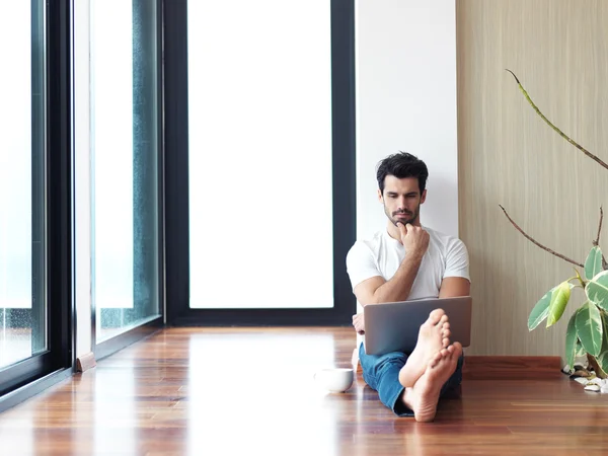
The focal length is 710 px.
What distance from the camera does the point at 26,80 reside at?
281cm

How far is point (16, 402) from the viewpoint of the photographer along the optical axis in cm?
249

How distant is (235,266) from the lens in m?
4.99

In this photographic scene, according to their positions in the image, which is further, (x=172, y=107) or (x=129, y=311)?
(x=172, y=107)

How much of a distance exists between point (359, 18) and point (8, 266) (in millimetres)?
1772

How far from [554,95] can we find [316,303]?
2.40 m

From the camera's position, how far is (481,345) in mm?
3090

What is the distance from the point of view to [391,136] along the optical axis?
3086 mm

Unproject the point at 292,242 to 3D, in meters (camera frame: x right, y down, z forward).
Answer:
(-0.08, 0.10, 4.98)

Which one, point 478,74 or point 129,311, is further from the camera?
point 129,311

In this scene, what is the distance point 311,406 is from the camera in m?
2.44

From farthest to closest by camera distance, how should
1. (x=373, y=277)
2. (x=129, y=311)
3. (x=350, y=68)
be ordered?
(x=350, y=68), (x=129, y=311), (x=373, y=277)

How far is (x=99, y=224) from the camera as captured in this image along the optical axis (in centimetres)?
356

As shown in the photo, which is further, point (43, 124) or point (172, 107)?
point (172, 107)

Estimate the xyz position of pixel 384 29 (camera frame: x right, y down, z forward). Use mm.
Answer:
(354, -870, 3100)

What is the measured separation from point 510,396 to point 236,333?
87.9 inches

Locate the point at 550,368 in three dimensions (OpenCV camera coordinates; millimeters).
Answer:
(1068, 608, 3055)

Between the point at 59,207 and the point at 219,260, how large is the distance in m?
2.06

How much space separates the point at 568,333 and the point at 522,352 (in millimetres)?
535

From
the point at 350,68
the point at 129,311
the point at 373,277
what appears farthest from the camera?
the point at 350,68

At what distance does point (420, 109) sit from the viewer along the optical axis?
3.08 m

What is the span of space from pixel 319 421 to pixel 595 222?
1589mm

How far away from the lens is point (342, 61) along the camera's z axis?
490cm
